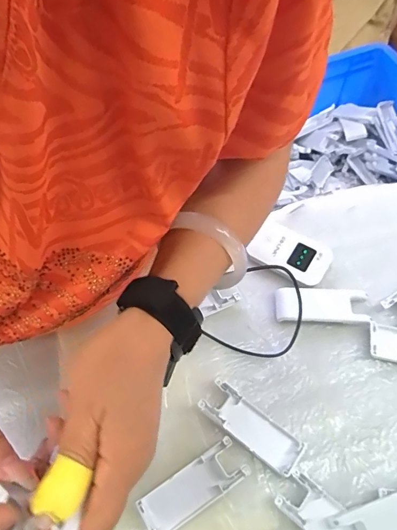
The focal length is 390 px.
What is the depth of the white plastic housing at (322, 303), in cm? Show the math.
Edges: (275, 314), (370, 316)
True size ~ 11.0 cm
Size in pixels = sqrt((370 - 275)**2 + (316 - 314)**2) = 95 px
Distance = focal length * true size / size in pixels = 390 * 11.0 / 95 = 45.2 cm
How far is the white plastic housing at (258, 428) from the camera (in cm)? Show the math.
Edges: (199, 401), (289, 474)
True size ~ 11.7 cm
Size in pixels = sqrt((289 - 199)**2 + (474 - 401)**2) = 116 px
Distance = focal length * true size / size in pixels = 390 * 11.7 / 116 = 39.3 cm
